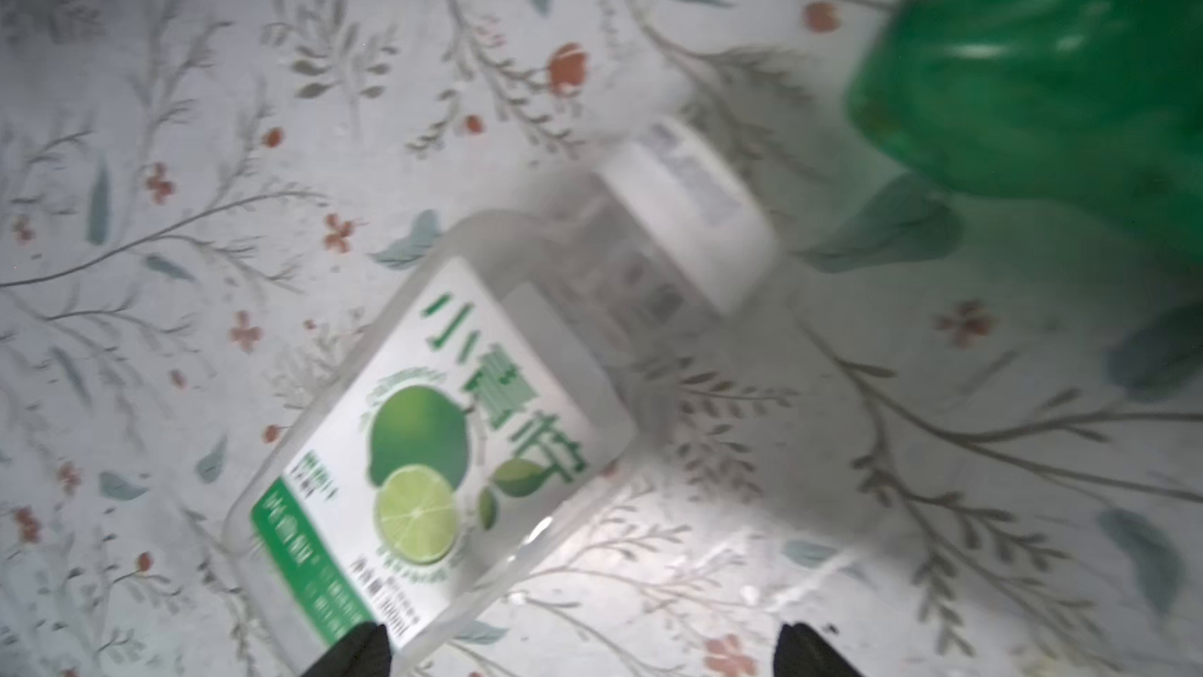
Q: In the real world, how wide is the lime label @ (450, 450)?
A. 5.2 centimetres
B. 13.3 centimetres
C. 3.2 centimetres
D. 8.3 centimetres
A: A. 5.2 centimetres
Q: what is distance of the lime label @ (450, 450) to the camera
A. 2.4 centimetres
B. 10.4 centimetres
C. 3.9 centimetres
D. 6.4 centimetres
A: B. 10.4 centimetres
